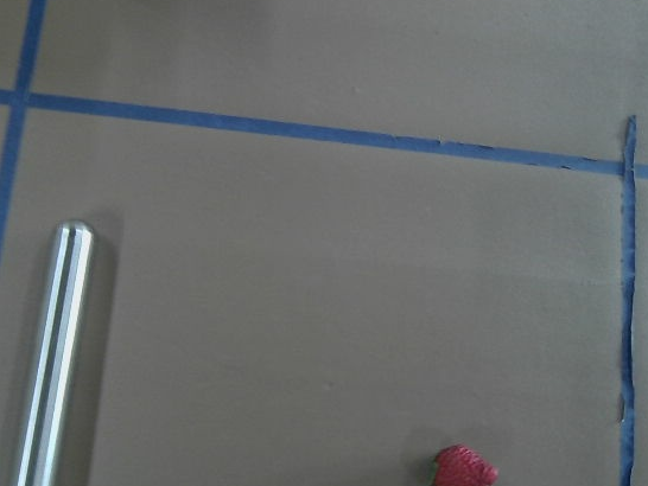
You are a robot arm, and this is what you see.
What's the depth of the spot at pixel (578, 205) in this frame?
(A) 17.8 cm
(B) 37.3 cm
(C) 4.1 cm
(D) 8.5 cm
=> B
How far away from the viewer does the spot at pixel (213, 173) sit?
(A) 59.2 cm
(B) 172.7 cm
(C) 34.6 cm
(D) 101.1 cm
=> C
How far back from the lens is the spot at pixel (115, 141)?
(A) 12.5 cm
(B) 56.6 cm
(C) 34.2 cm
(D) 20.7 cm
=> C
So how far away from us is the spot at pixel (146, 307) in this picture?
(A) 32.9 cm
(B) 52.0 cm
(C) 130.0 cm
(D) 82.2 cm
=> A
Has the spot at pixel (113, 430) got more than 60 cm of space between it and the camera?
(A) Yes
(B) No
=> B
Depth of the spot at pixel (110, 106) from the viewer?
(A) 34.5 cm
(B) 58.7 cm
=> A
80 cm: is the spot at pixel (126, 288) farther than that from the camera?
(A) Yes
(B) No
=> B
